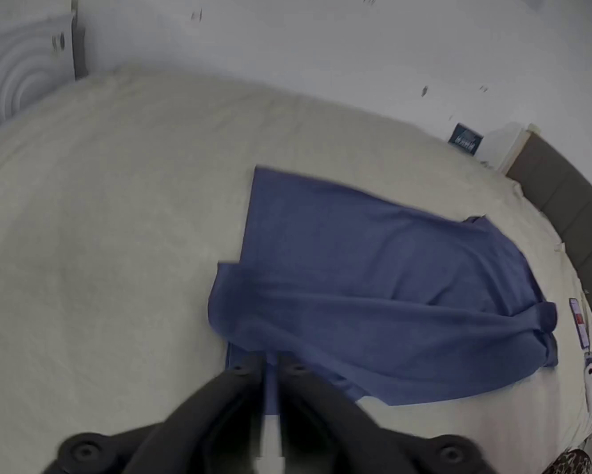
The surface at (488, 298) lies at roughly 342 mm from the camera.
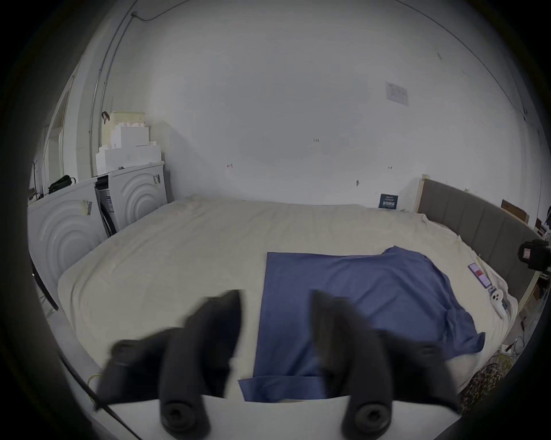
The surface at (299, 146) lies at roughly 1063 mm from the camera.
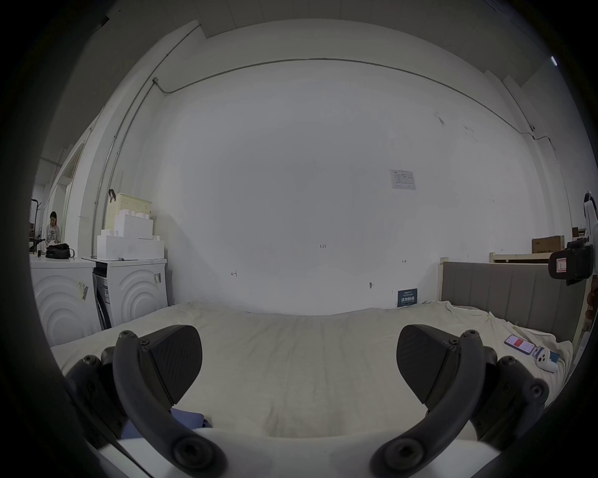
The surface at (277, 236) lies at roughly 1212 mm from the camera.
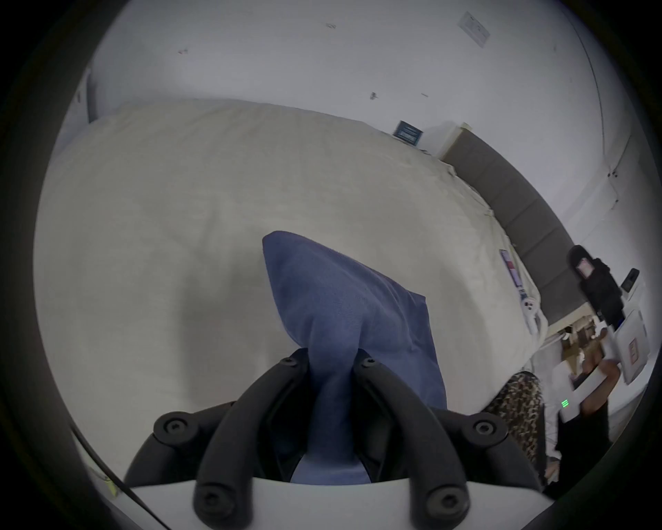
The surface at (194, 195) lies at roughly 243 mm from the camera.
